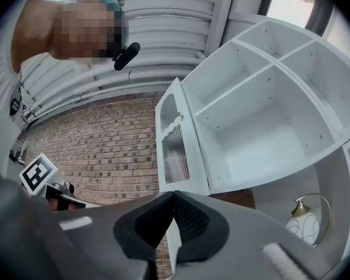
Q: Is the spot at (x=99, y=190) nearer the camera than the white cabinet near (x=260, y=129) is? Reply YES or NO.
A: NO
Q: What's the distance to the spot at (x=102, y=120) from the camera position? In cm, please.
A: 95.1
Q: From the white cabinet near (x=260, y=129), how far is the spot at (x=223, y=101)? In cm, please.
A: 25.2
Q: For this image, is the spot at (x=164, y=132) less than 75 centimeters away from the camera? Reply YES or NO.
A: YES
